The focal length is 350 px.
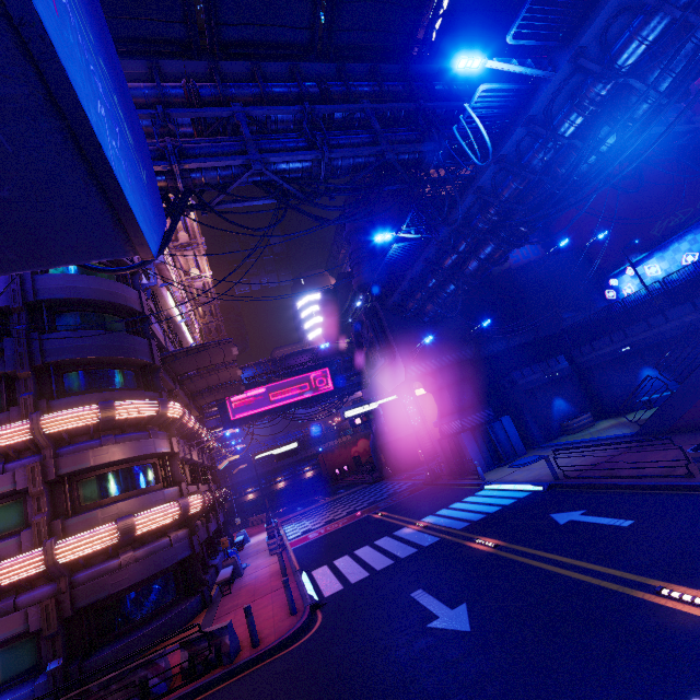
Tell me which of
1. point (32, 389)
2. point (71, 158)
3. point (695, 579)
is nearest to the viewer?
point (71, 158)

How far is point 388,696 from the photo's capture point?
21.3ft

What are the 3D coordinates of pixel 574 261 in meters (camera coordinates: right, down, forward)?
(19.43, -7.61, 30.25)

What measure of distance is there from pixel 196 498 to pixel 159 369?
7037 mm

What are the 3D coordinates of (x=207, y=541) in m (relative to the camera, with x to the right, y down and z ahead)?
(-9.24, 12.43, 22.66)

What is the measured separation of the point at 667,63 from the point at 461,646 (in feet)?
50.3

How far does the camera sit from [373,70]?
580 inches

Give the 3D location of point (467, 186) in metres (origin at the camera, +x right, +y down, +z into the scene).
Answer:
(4.85, -6.74, 14.43)

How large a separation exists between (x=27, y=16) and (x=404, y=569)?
1441cm

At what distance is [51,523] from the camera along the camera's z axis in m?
12.8

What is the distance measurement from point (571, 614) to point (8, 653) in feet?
57.7

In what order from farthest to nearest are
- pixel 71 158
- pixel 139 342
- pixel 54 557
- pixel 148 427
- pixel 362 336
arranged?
pixel 362 336
pixel 139 342
pixel 148 427
pixel 54 557
pixel 71 158

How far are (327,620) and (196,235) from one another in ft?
90.8

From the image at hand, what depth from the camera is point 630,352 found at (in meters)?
22.8

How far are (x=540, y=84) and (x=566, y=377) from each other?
21.2 m

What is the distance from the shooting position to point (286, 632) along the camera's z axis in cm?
1017

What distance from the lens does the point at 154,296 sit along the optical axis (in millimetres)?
20859

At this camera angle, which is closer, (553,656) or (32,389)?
(553,656)

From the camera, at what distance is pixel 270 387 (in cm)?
4022

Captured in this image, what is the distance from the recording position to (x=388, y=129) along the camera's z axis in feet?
49.7

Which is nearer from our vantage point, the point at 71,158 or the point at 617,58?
the point at 71,158

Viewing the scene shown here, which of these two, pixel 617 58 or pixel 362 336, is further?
pixel 362 336

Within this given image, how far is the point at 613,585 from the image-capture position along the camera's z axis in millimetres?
7258
